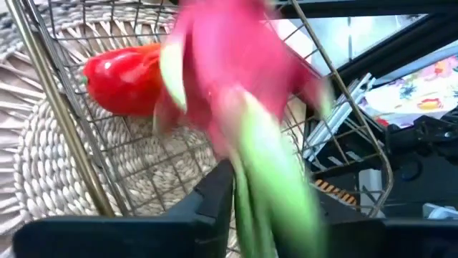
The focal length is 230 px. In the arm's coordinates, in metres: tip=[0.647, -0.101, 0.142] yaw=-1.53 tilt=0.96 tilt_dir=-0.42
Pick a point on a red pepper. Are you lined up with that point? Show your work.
Red pepper: at (126, 75)
Where the gripper would land, going straight down: (162, 209)
Gap right in the image ≈ -0.059 m
Gap up in the image ≈ 0.089 m
Image right, in the arm's axes = (cos(yaw), sin(yaw)) = (cos(-1.53), sin(-1.53)) = (0.041, -0.999)
Image up, in the arm's axes = (-sin(yaw), cos(yaw)) = (0.999, 0.041)
Move = gap right × image right + gap up × image up = -0.059 × (0.041, -0.999) + 0.089 × (0.999, 0.041) = (0.086, 0.063) m
New position = tip + move = (0.647, -0.101) + (0.086, 0.063) = (0.733, -0.038) m
Distance to move = √(0.086² + 0.063²) = 0.107 m
Lined up (within 0.02 m)? 0.107 ≥ 0.02, so no
